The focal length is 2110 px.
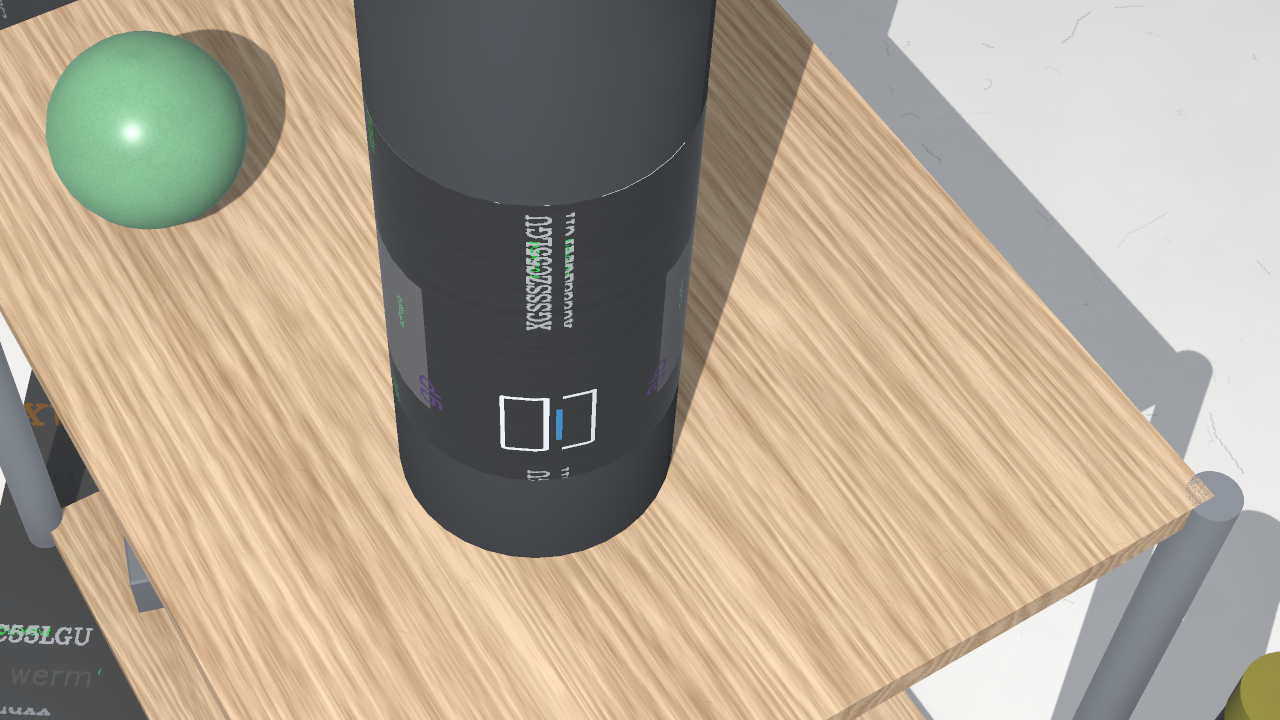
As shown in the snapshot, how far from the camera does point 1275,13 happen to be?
1.081 metres

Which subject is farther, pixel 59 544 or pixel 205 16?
pixel 59 544

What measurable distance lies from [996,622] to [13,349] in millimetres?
531

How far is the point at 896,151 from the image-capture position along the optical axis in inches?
25.63

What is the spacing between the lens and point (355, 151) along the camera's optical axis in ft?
2.107

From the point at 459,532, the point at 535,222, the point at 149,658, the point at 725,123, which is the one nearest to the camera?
the point at 535,222

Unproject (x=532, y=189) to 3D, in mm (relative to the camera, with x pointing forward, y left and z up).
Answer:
(437, 22, 35)

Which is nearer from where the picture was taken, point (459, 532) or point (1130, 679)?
point (459, 532)

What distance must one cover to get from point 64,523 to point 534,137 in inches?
20.04

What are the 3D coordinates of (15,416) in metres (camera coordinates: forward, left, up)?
(0.800, 0.237, -0.021)

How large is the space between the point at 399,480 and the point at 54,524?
33.9cm

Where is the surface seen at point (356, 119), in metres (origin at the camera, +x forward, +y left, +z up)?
(0.650, 0.087, 0.074)

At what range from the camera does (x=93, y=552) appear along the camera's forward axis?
86.3cm

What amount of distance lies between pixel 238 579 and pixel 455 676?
0.065 metres

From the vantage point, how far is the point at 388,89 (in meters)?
0.433

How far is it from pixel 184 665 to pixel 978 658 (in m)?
0.320

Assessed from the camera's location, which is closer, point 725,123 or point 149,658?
point 725,123

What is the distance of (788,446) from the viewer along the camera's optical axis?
58.8cm

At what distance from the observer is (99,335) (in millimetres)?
600

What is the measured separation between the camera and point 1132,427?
23.48 inches

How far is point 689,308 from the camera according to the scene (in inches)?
24.16

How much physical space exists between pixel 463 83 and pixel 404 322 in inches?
4.01

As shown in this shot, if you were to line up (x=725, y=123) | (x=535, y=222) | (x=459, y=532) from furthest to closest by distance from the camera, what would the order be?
1. (x=725, y=123)
2. (x=459, y=532)
3. (x=535, y=222)
